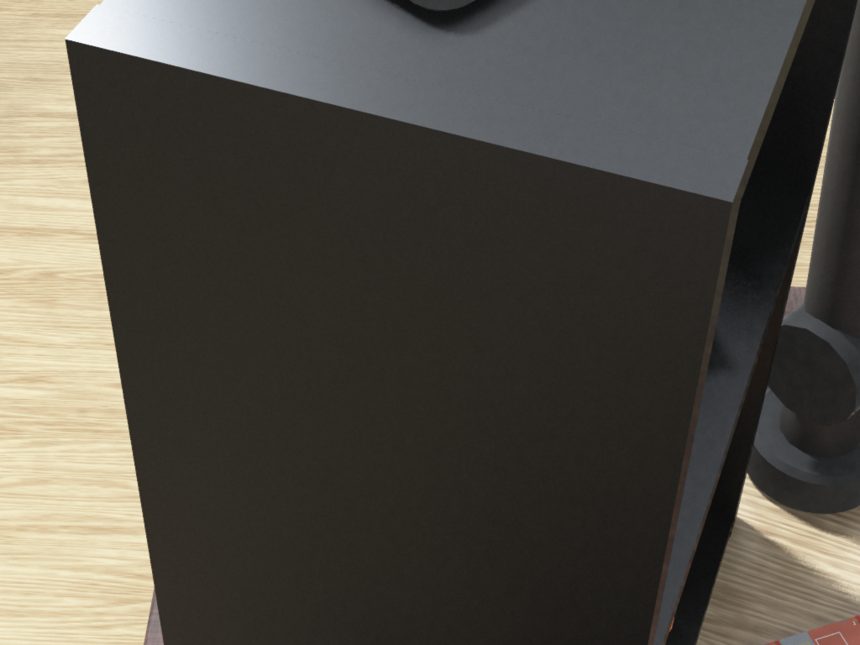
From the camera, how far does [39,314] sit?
2.37 metres

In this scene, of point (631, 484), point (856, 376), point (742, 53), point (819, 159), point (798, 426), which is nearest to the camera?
point (742, 53)

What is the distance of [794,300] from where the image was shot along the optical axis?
3.812 ft

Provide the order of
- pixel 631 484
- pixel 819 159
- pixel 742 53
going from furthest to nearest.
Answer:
1. pixel 819 159
2. pixel 631 484
3. pixel 742 53

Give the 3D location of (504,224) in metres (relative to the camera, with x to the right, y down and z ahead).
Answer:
(0.020, -0.026, 0.438)

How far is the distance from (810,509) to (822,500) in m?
0.01

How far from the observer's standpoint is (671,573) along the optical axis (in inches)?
25.46

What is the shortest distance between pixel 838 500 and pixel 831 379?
0.10m

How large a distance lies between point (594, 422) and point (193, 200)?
0.13 m

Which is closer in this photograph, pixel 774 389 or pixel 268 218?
pixel 268 218

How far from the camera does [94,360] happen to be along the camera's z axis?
230.6 centimetres

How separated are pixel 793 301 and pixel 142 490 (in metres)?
0.68

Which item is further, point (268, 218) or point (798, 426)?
point (798, 426)

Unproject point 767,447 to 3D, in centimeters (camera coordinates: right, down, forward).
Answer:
(20.6, 7.6, 101.5)

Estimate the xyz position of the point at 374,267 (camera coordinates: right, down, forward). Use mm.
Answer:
(-16, -15, 467)

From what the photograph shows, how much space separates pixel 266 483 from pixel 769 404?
555mm

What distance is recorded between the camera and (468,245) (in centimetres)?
44.8

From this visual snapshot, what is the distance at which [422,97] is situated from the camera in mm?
435

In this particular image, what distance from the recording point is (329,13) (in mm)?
462

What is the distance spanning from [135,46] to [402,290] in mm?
99

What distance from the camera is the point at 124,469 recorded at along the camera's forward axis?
2.17 meters

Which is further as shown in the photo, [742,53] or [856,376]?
[856,376]

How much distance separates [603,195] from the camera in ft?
1.38
